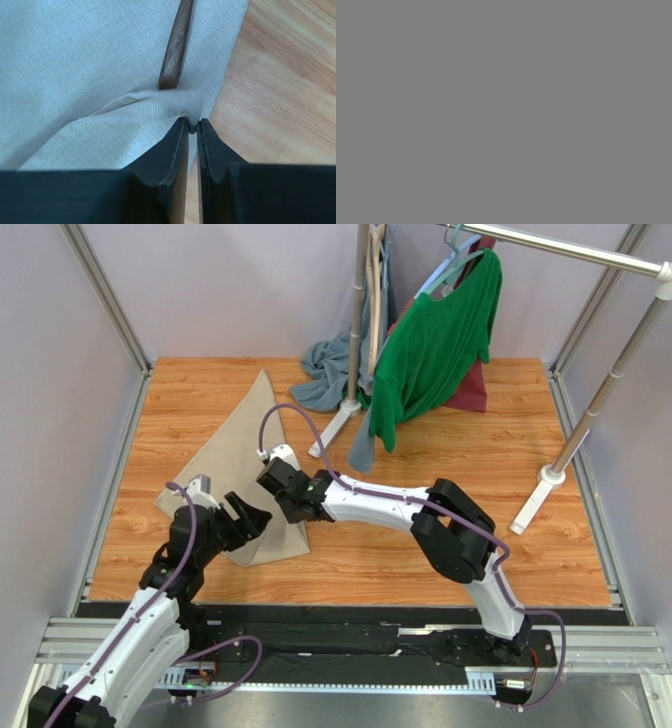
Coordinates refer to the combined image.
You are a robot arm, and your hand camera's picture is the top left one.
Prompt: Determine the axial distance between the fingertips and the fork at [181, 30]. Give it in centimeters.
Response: 5.0 cm ahead.

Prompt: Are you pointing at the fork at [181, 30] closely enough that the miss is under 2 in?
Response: yep

